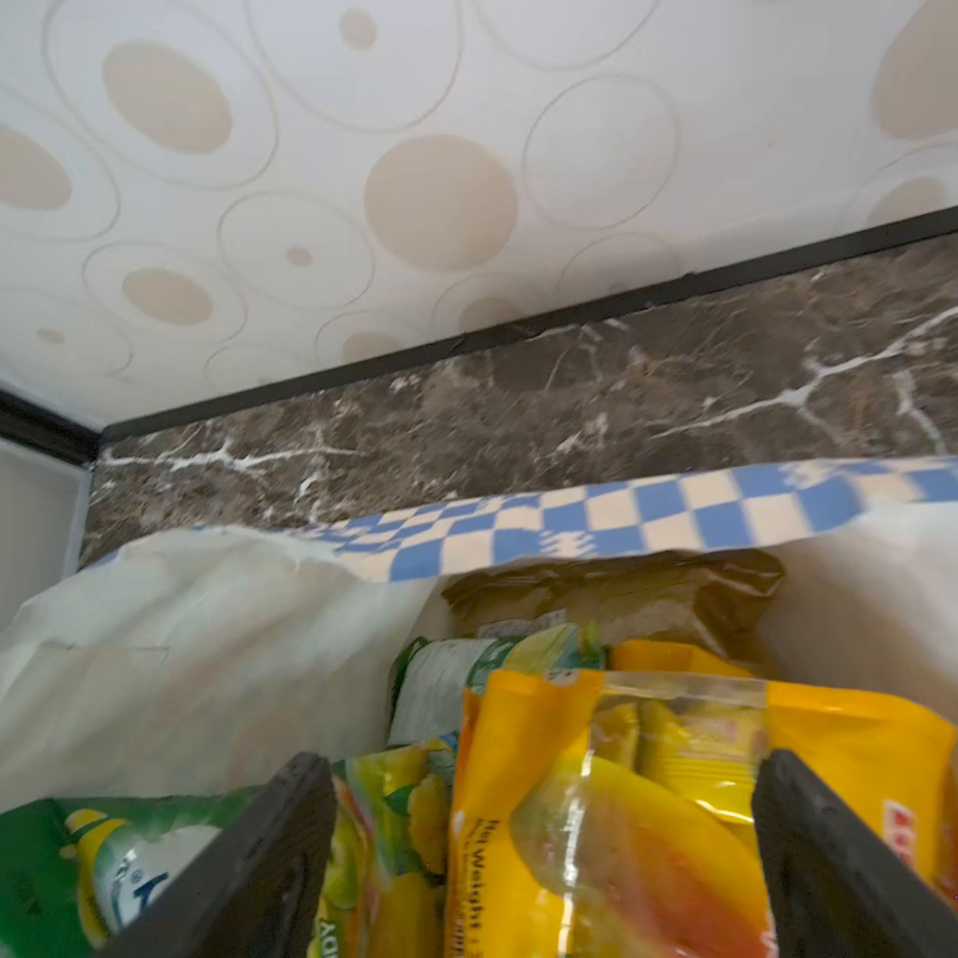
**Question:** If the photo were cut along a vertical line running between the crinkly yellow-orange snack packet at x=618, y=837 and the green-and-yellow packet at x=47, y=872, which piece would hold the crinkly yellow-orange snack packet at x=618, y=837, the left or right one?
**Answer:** right

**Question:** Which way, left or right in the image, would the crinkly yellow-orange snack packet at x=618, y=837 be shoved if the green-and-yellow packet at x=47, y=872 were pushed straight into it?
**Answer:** right

